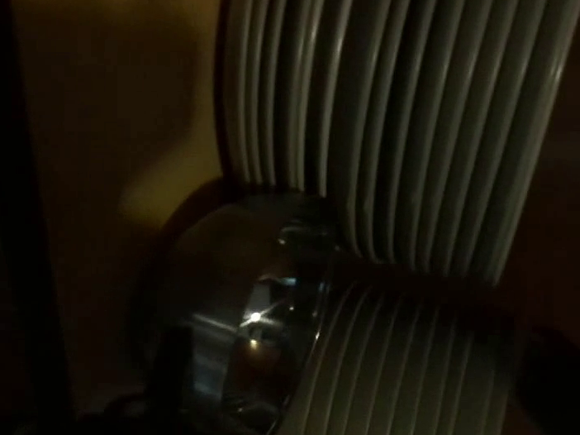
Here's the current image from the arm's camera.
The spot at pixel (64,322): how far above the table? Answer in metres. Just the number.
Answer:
0.000
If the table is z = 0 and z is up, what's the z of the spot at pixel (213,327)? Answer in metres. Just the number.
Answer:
0.040
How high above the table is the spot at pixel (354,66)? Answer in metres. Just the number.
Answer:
0.068
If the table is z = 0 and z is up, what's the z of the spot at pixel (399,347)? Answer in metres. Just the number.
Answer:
0.103
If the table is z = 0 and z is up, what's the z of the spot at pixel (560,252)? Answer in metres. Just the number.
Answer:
0.203
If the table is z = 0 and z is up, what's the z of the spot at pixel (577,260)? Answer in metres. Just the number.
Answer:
0.215
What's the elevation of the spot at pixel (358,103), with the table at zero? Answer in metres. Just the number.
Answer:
0.072
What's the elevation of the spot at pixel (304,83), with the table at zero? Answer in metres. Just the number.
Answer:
0.050
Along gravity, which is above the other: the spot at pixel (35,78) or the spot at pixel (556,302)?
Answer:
spot at pixel (556,302)
